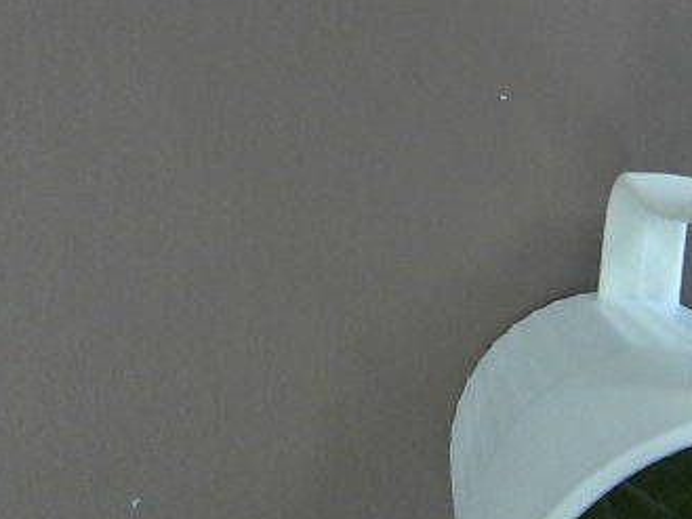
For this image, determine the depth of pixel 562,438.
(A) 17.4cm
(B) 34.8cm
Answer:
(A) 17.4cm
Along the viewing direction, how far away is pixel 66,156?
(A) 47.3cm
(B) 23.0cm
Answer:
(B) 23.0cm
Where along the depth axis is pixel 659,507, counting from the camera?
(A) 20.2cm
(B) 80.9cm
(C) 40.4cm
Answer:
(A) 20.2cm
Estimate the distance from the camera to pixel 133,194.
(A) 23.1cm
(B) 15.7cm
(C) 50.5cm
(D) 34.2cm
Answer:
(A) 23.1cm
